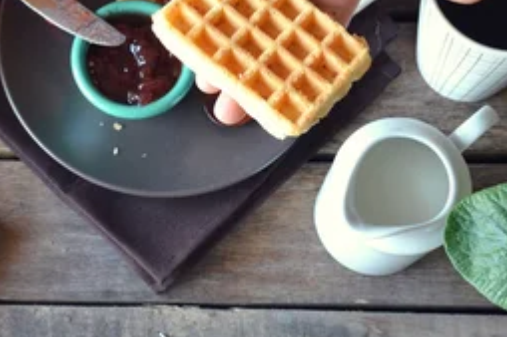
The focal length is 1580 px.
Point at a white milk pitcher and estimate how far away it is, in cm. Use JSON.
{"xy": [394, 192], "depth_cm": 88.5}
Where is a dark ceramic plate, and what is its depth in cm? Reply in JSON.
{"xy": [58, 98], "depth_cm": 93.0}
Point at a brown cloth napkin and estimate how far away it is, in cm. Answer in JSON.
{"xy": [154, 216], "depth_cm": 91.2}
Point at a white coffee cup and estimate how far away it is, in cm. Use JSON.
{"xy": [488, 62], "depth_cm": 86.8}
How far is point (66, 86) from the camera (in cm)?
93.2
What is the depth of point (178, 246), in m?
0.905
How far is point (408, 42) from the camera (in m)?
0.950
